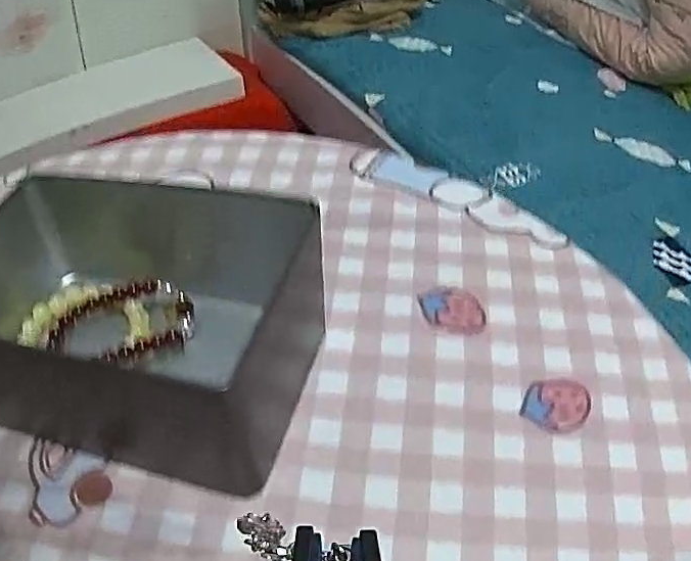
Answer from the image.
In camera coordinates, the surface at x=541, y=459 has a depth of 9.2 inches.
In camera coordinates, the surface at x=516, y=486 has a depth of 8.8 inches.
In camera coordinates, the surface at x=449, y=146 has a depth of 36.3 inches.
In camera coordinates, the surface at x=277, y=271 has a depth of 10.7 inches.
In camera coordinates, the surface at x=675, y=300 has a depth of 27.4 inches.
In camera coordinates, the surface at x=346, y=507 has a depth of 8.6 inches.
